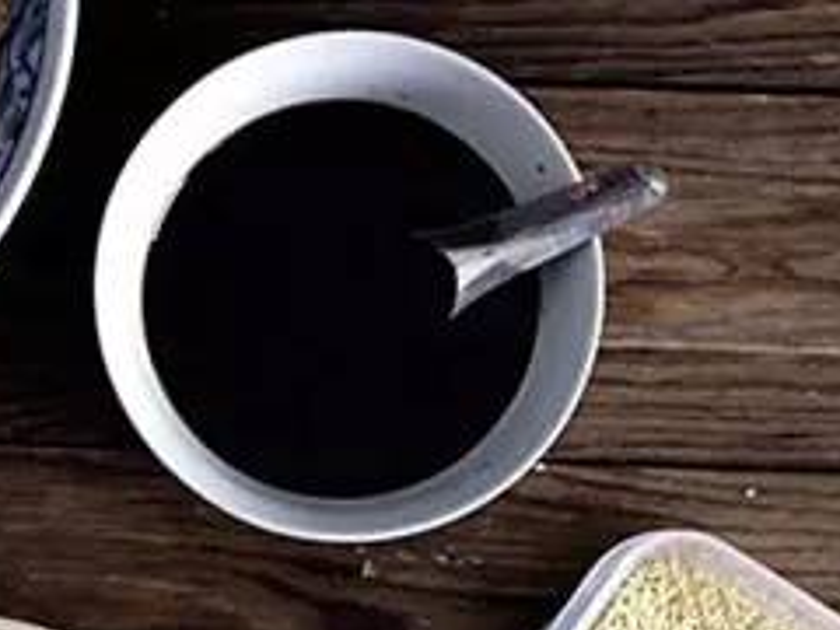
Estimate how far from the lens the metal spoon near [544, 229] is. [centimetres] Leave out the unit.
93.4
